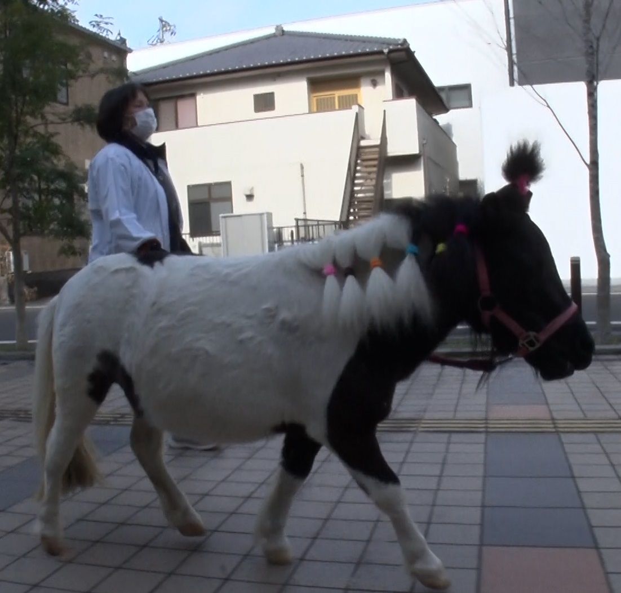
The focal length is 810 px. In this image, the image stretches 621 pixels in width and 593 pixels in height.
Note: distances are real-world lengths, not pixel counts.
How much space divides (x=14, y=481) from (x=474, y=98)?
94.4 feet

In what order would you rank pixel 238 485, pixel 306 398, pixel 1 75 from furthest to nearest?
1. pixel 1 75
2. pixel 238 485
3. pixel 306 398

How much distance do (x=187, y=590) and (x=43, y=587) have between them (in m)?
0.60

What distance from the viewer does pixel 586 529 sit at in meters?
3.76

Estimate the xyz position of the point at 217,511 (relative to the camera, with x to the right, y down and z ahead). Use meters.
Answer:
(-0.49, 1.12, 4.25)

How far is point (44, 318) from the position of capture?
12.1 feet

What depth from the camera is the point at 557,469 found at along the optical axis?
15.4 feet

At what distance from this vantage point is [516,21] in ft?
80.3

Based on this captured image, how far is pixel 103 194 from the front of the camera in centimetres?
380

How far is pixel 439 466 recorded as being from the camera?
16.1ft

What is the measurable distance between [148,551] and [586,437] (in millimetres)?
3083

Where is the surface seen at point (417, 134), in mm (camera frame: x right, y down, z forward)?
(3045, -4587, 22984)

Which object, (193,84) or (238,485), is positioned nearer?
(238,485)

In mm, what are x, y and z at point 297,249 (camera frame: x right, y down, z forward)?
(-51, -181, 3100)

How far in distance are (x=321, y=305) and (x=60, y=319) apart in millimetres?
1236

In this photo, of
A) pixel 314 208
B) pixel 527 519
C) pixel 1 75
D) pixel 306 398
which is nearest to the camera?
pixel 306 398

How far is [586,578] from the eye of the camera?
3.21 meters

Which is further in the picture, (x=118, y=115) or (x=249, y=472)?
(x=249, y=472)

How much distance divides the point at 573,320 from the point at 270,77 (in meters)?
22.8

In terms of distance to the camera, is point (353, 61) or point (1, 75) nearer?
point (1, 75)

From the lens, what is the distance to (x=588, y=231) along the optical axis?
61.1 feet

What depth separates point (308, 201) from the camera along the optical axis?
2281cm

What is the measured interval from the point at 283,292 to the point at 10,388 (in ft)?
20.5
